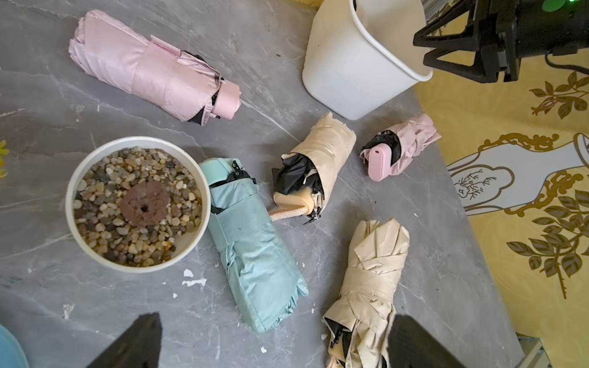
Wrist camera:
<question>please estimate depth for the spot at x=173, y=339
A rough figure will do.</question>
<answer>Approximately 24 centimetres.</answer>
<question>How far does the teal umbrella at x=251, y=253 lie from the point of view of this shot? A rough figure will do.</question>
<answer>Roughly 25 centimetres from the viewpoint.</answer>
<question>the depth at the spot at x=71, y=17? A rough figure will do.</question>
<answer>27 centimetres, roughly.</answer>
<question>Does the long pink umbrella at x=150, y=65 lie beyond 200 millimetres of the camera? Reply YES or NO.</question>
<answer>YES</answer>
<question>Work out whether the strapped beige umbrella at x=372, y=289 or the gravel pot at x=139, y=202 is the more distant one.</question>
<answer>The strapped beige umbrella is further away.</answer>
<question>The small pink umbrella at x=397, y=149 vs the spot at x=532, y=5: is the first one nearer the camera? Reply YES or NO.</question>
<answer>NO</answer>
